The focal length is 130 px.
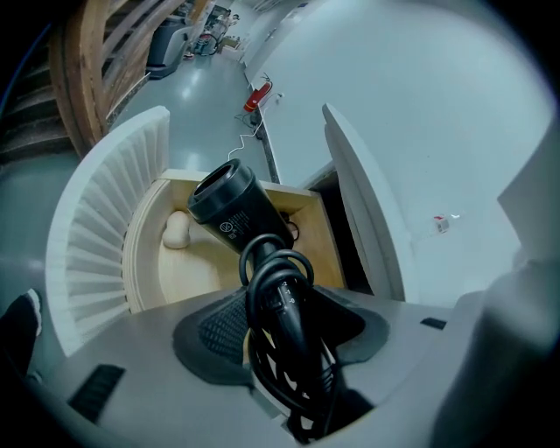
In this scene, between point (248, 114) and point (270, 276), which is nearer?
point (270, 276)

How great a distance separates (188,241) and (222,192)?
14.1 centimetres

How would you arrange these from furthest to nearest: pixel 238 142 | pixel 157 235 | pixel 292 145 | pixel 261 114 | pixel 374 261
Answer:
pixel 261 114, pixel 238 142, pixel 292 145, pixel 157 235, pixel 374 261

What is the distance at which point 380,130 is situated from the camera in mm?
466

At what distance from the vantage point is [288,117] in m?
0.938

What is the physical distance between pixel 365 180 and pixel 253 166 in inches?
43.13

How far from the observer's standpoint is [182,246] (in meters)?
0.172

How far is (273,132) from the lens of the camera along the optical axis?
3.588ft

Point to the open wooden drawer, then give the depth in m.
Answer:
[197, 271], 0.184 m

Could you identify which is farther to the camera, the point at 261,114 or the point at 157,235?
the point at 261,114

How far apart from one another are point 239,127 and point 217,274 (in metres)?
1.426

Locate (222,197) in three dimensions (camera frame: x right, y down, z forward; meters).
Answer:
(-0.042, -0.019, 0.091)

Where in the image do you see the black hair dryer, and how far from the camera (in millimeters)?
(238, 210), 97 millimeters

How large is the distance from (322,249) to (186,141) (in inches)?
44.91

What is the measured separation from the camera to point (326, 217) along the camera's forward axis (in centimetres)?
27.1

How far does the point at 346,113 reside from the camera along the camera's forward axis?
22.87 inches

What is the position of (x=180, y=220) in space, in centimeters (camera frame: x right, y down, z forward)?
(-15.0, -0.4, 17.1)

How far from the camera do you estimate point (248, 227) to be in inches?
4.17

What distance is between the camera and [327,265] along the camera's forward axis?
26.1 cm
